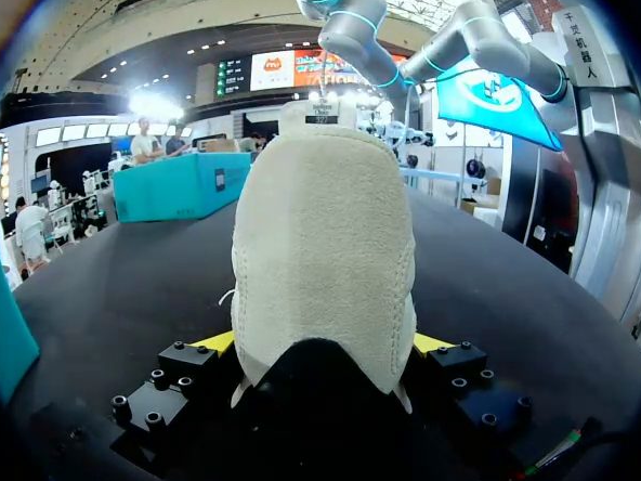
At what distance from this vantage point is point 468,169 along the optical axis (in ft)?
9.175

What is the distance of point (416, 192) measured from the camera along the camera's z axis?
79.2 centimetres

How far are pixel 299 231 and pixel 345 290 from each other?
0.021 meters

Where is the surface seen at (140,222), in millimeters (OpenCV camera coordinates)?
(-438, -46, 429)

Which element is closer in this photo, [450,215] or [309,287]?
[309,287]

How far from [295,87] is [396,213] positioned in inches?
258.92

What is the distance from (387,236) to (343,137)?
0.105 ft

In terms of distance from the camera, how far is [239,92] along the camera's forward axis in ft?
16.185

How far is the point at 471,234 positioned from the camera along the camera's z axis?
1.177 ft

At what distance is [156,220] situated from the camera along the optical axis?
0.438 meters

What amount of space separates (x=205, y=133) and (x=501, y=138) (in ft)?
21.709

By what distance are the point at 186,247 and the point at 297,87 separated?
6414 mm

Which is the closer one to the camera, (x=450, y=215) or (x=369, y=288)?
(x=369, y=288)

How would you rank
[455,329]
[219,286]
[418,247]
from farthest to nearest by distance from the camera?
[418,247] > [219,286] > [455,329]

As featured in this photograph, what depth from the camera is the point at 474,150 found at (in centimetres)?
290.0

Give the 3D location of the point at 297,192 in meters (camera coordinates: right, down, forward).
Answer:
(-0.006, -0.013, 0.062)

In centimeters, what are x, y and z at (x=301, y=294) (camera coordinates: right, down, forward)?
(-0.5, 1.5, 6.3)

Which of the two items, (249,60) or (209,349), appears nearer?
(209,349)

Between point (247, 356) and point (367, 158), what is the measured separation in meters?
0.074

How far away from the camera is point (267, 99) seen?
17.026 ft

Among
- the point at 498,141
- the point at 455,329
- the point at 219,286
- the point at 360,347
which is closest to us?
the point at 360,347

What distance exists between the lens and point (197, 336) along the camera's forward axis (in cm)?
14.0

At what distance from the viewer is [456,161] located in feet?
11.389
